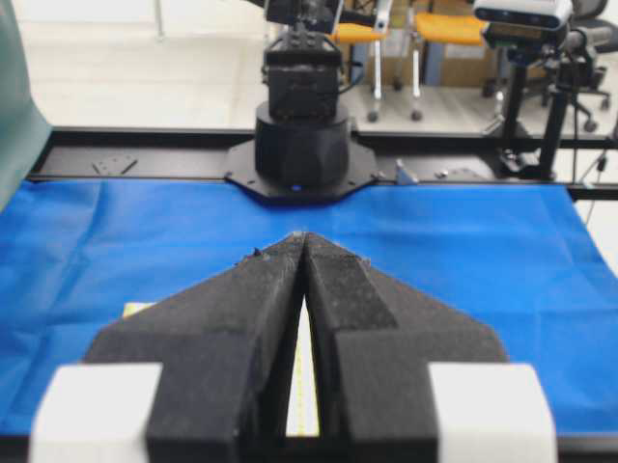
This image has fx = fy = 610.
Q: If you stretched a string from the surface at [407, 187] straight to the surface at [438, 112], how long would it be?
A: Best guess: 247.6 centimeters.
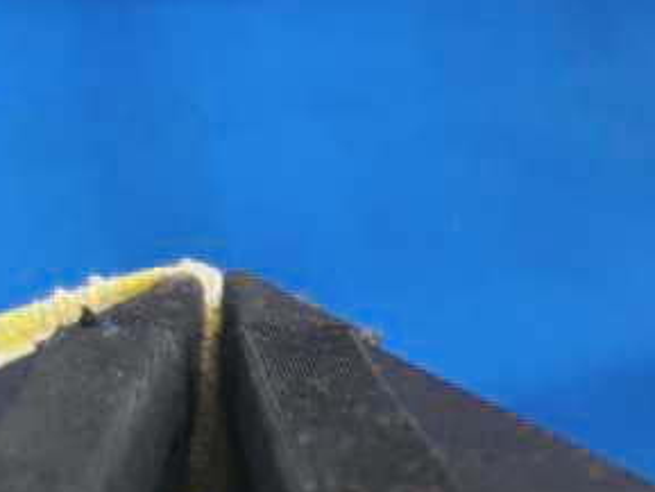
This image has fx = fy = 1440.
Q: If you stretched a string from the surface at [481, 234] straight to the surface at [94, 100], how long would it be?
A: Best guess: 9.3 centimeters.
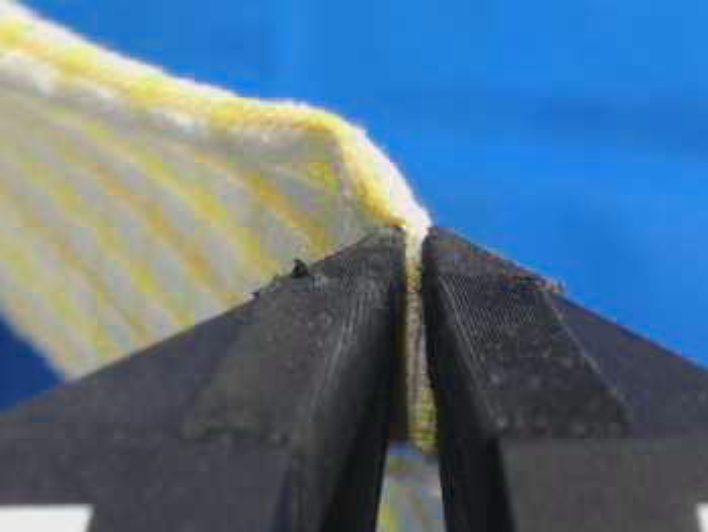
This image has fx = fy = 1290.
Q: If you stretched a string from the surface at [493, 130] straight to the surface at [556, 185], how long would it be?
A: Best guess: 2.3 centimeters.
